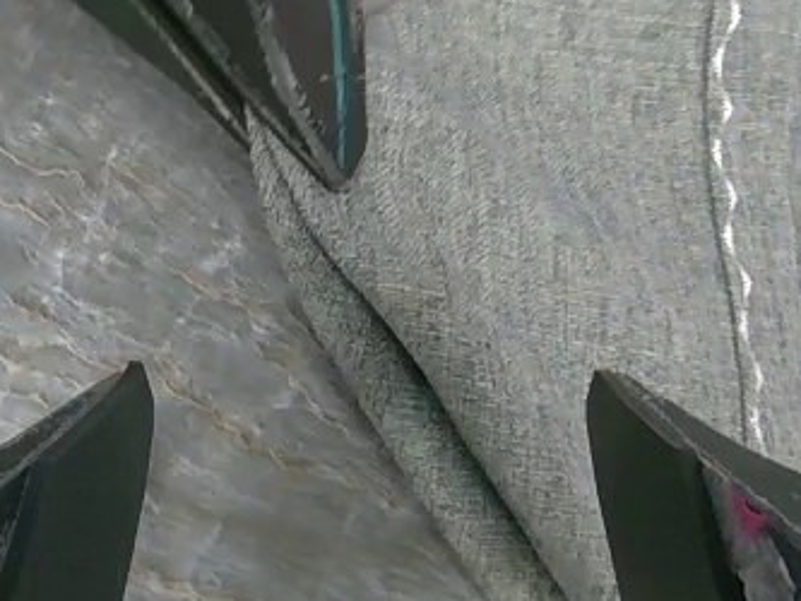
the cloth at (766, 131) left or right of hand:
Right.
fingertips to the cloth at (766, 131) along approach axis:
111mm.
